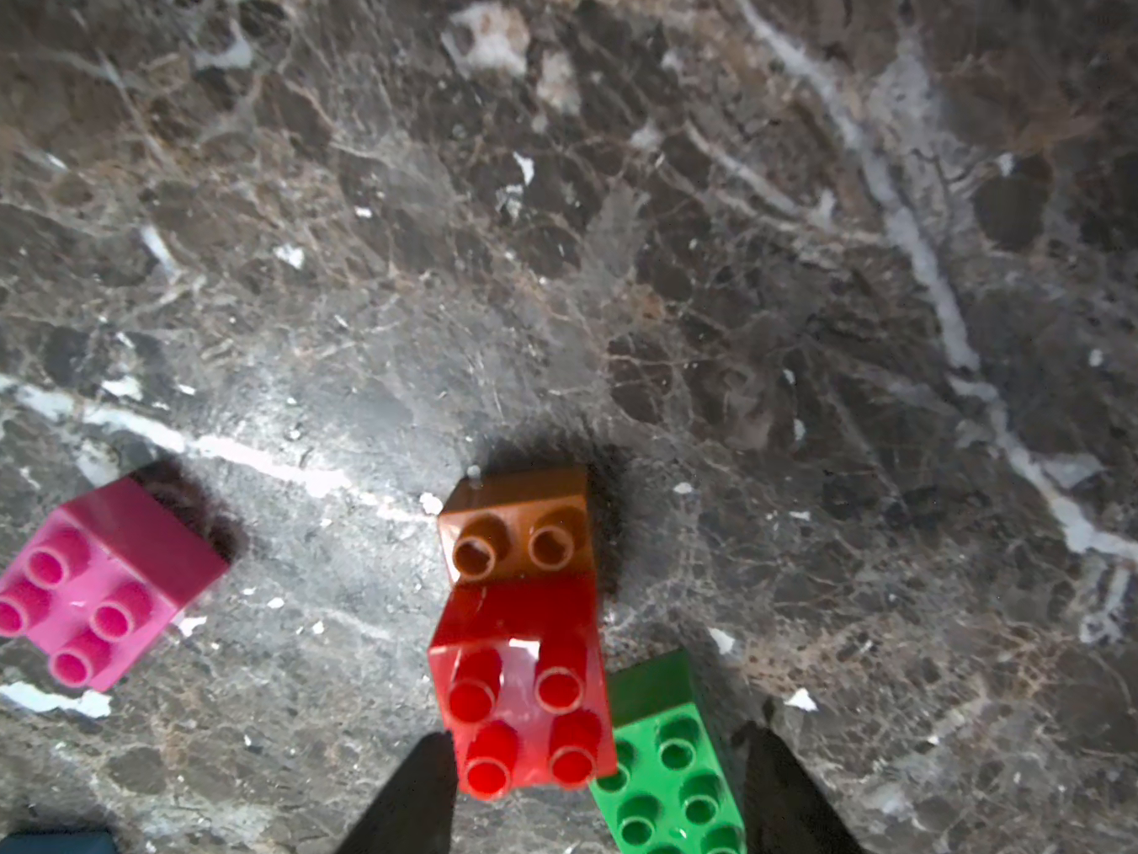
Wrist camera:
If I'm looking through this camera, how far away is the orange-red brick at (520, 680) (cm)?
10.6 cm, roughly.
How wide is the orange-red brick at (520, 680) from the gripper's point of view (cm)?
3.0 cm wide.
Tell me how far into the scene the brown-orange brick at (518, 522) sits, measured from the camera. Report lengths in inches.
4.7 in.
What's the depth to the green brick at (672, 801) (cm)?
Estimated at 13.7 cm.
